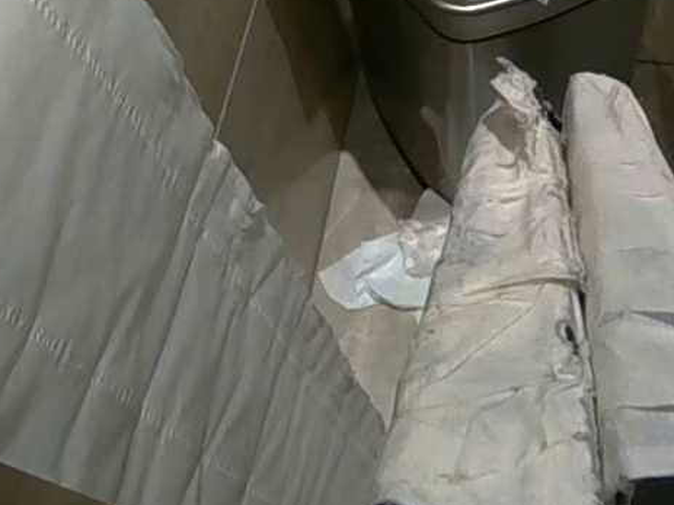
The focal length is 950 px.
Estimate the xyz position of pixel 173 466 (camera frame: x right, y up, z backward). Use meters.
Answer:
(-0.046, -0.062, -0.291)

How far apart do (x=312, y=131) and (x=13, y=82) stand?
0.600 metres

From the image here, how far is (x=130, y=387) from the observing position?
250 millimetres

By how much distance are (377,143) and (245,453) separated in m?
0.560

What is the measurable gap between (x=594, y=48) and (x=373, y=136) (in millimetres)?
280

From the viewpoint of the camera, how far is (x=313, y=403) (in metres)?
0.425

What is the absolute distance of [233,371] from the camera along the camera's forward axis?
32.4 centimetres

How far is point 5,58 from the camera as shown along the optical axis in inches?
6.88

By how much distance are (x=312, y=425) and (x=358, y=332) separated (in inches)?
15.44

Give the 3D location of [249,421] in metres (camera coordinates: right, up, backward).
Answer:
(-0.029, -0.059, -0.349)

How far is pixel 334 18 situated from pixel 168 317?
1.931 feet

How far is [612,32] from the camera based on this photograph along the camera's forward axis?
63.3 centimetres

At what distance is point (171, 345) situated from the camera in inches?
10.64

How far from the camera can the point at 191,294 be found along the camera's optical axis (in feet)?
0.911

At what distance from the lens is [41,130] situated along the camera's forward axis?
0.189 meters

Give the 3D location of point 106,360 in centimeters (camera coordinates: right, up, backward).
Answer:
(-5.2, -2.5, -23.3)

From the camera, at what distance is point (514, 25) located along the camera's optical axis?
0.576m
